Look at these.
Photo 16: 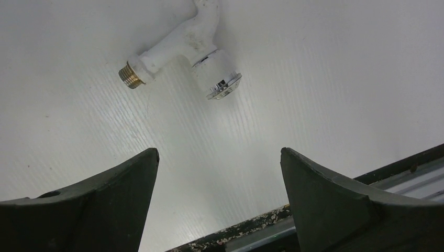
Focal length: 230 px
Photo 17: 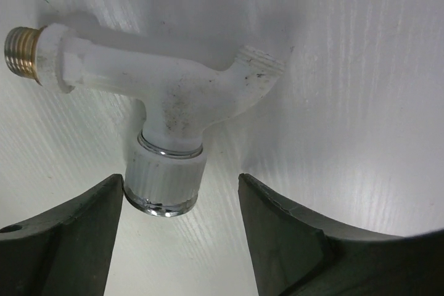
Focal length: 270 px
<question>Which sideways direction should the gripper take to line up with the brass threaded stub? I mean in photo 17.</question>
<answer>Left.</answer>
